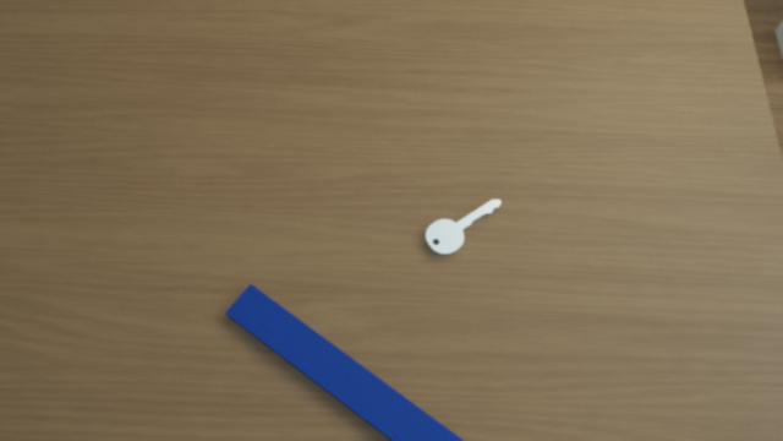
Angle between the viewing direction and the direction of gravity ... 26°
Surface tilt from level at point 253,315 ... 0°
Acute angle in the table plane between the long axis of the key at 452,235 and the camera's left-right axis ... 35°
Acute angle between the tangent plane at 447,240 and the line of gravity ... 90°
